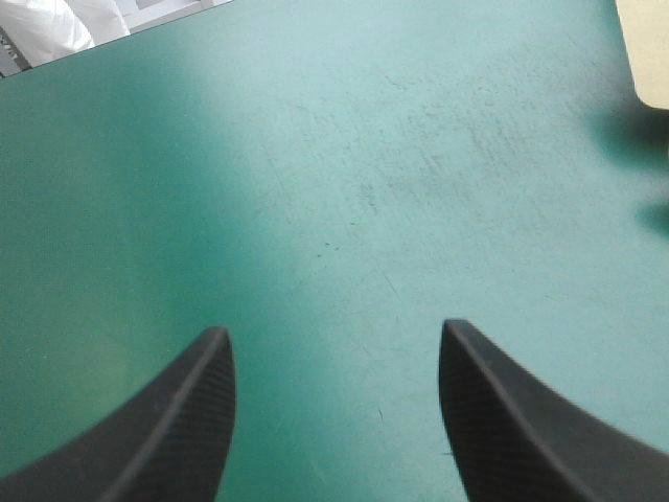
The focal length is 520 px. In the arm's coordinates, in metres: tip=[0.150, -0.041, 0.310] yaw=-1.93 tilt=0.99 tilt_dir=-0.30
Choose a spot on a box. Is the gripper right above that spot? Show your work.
Box: at (648, 53)
Spot straight below the gripper: below the picture
Error right in the picture ~ 0.252 m
Error up in the picture ~ 0.320 m
Picture right, in the arm's axes = (cos(yaw), sin(yaw)) = (cos(-1.93), sin(-1.93)) = (-0.352, -0.936)
Picture up, in the arm's axes = (-sin(yaw), cos(yaw)) = (0.936, -0.352)
Move = error right * picture right + error up * picture up = 0.252 * (-0.352, -0.936) + 0.320 * (0.936, -0.352) = (0.211, -0.349) m
Target = tip + move = (0.150, -0.041) + (0.211, -0.349) = (0.361, -0.390) m
Distance to move = sqrt(0.211**2 + (-0.349)**2) = 0.408 m
Lined up (within 0.02 m)? 0.408 >= 0.02, so no
